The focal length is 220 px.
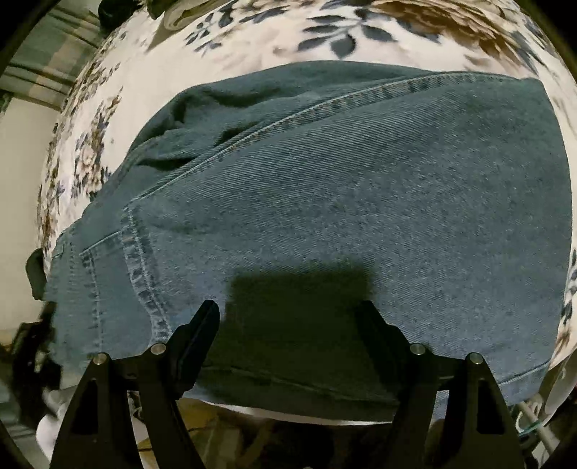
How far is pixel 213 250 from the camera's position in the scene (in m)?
0.122

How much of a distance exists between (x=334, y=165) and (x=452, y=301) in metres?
0.099

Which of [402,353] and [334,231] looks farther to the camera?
[334,231]

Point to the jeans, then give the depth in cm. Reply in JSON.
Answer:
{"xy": [343, 180], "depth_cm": 9.4}

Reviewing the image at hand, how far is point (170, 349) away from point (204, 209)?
0.074 meters

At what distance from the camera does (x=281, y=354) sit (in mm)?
120

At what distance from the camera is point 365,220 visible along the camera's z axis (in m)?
0.100

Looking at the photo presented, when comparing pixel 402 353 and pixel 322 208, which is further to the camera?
pixel 322 208

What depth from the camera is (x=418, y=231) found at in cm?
9.6

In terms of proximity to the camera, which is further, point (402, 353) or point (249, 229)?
point (249, 229)

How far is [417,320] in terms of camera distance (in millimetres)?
102

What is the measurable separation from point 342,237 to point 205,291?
8.8cm

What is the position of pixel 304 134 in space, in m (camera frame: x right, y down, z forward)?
(0.007, -0.048, 0.089)

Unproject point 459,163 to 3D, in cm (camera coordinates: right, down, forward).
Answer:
(8.7, -4.1, 8.1)

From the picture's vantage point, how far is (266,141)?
9.5cm

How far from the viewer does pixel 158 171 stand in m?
0.133

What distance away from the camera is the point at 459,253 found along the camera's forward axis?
0.092 m

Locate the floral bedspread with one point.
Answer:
(252,40)

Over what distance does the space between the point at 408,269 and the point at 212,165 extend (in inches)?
4.46
